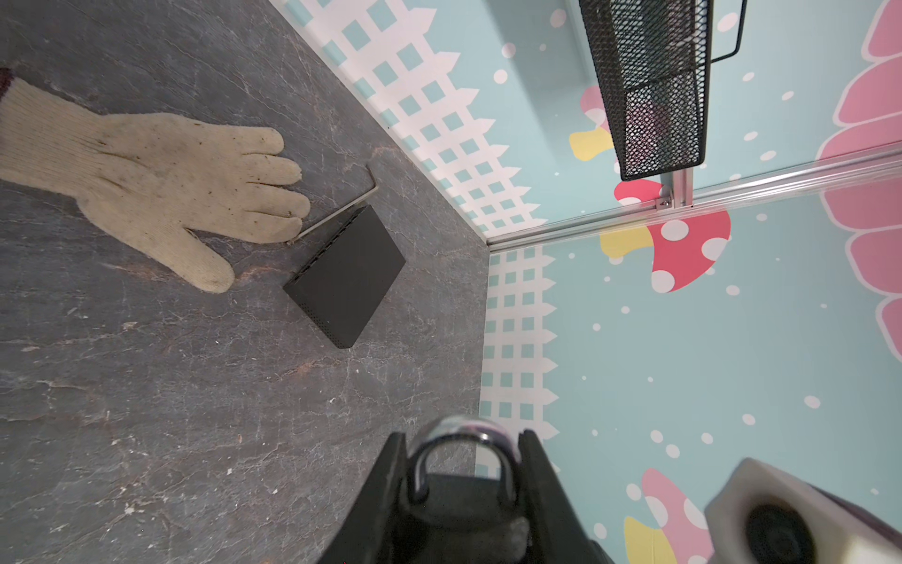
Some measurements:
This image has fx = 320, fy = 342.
What's the minimum gripper opening that fits around the black flat box? roughly 4 inches
What's the camera depth reading for the cream work glove? roughly 10 inches
Which is the more distant of the padlock and the bent hex key? the bent hex key
